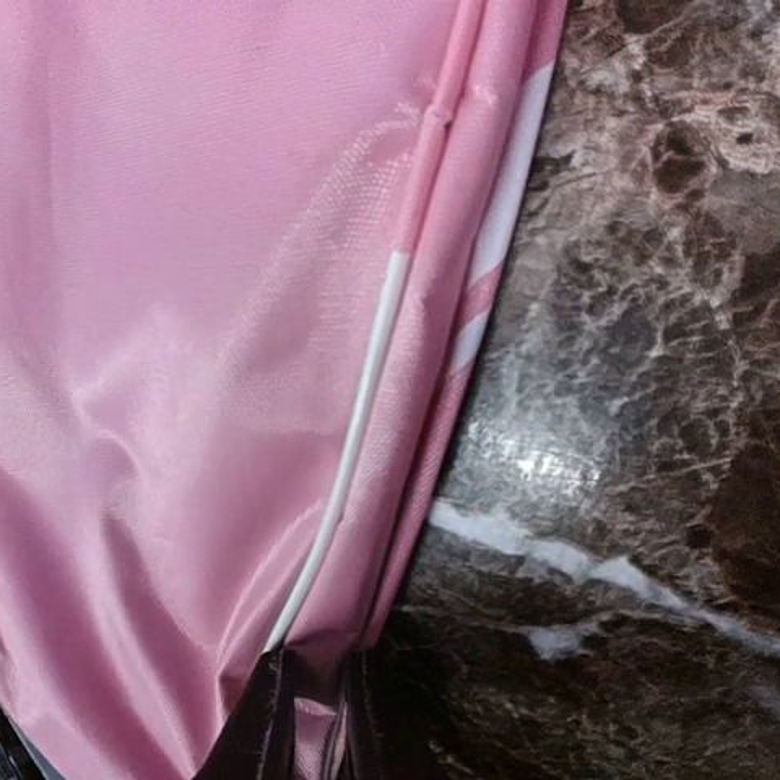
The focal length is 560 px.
In your own frame, how far and which ways do you need to move to touch the pink cover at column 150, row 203?
[1] right: 3 cm, down: 8 cm, forward: 3 cm
[2] left: 3 cm, up: 8 cm, forward: 3 cm
[3] right: 3 cm, up: 8 cm, forward: 3 cm
[4] left: 3 cm, down: 8 cm, forward: 3 cm
[2]
